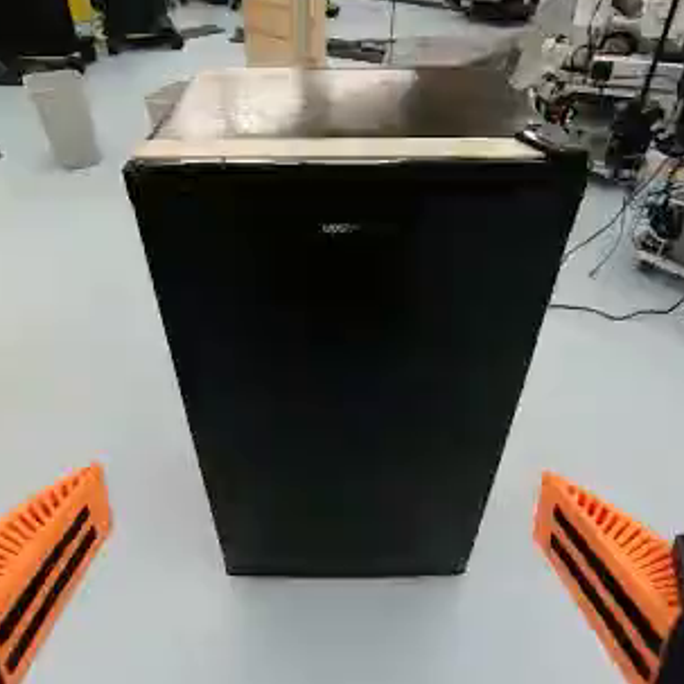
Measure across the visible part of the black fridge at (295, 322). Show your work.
Actual span ≈ 45.7 cm
Opposite edges: (162, 324), (541, 320)
Span in pixels = √((541 − 162)² + (324 − 320)²) = 379 px
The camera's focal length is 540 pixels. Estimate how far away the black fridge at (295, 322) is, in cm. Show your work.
Distance = focal length × actual span ÷ span in pixels = 540 × 45.7 ÷ 379 = 65.1 cm
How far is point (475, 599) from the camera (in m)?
1.002
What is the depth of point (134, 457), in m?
1.264
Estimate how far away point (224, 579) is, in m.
1.033
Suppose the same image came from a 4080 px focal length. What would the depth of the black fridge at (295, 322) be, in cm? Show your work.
Distance = focal length × actual span ÷ span in pixels = 4080 × 45.7 ÷ 379 = 492.0 cm
